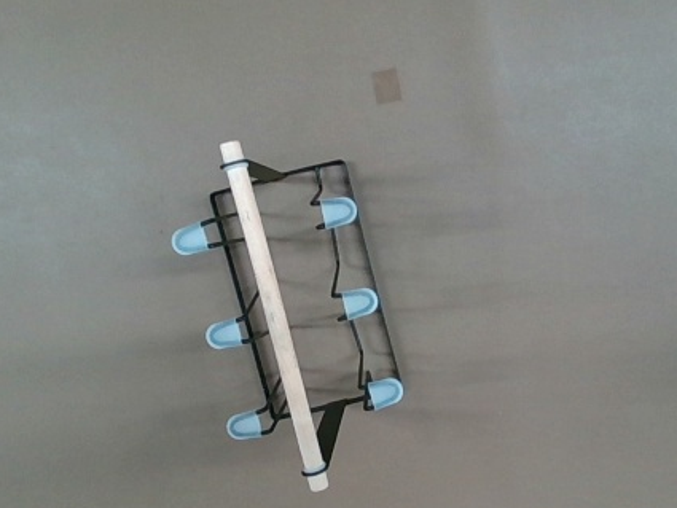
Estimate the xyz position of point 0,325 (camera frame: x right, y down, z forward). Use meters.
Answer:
(-0.331, 0.071, 0.622)

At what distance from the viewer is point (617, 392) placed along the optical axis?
57.7cm

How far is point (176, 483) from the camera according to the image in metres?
0.619

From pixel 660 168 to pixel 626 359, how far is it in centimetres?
18.4

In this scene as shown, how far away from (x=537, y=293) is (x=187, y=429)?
0.369 m

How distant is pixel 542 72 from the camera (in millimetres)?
564

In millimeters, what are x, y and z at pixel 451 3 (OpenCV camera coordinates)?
(103, -225, 567)

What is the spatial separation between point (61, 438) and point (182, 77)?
0.375m

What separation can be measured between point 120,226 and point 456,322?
0.334 m

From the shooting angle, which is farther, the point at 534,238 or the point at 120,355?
the point at 120,355

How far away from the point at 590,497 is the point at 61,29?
2.216 ft

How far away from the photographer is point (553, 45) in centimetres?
56.1

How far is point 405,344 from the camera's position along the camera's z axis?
591 mm

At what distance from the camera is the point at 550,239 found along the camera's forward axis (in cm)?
57.3

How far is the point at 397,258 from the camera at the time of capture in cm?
58.6

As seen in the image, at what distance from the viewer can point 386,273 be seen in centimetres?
58.8

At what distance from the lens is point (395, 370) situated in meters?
0.593

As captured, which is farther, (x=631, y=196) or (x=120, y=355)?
(x=120, y=355)

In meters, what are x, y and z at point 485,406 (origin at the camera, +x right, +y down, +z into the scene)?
(0.144, 0.150, 0.588)

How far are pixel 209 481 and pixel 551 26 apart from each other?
545 mm
